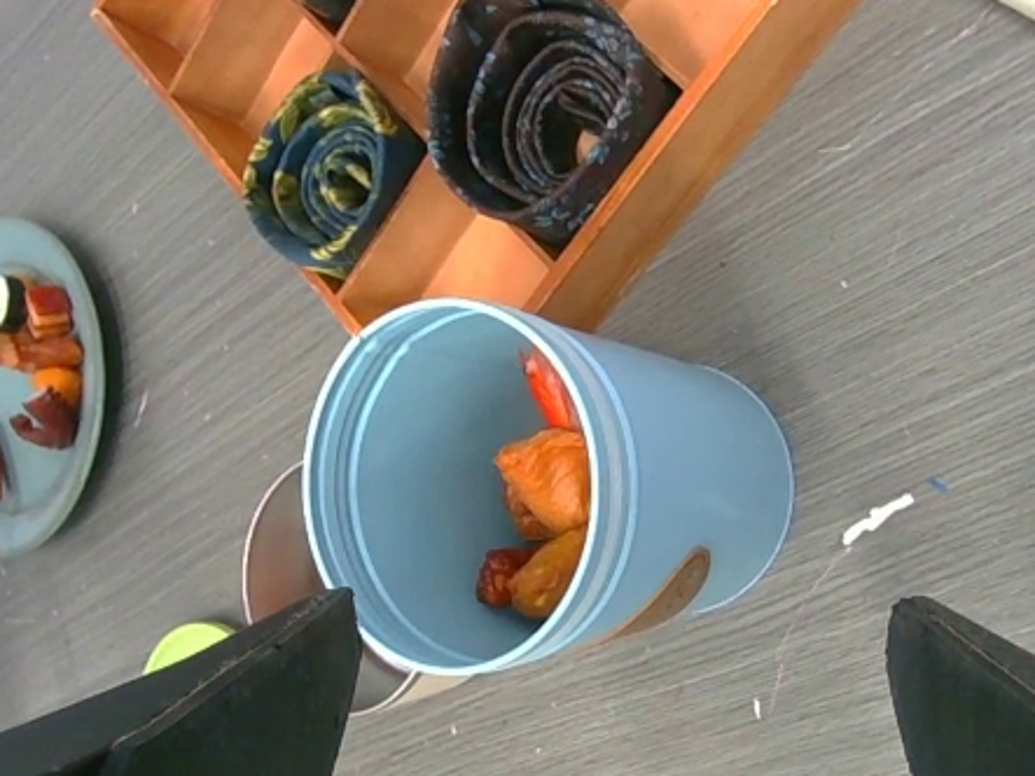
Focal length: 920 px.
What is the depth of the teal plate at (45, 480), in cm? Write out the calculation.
True size ≈ 21.8 cm
Edge pixels: (7, 220), (7, 557)
Apparent size = 557 − 220 = 337 px
Depth = focal length × true size ÷ apparent size = 920 × 21.8 ÷ 337 = 59.5 cm
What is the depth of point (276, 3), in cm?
46.9
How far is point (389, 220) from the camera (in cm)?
40.2
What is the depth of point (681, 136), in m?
0.34
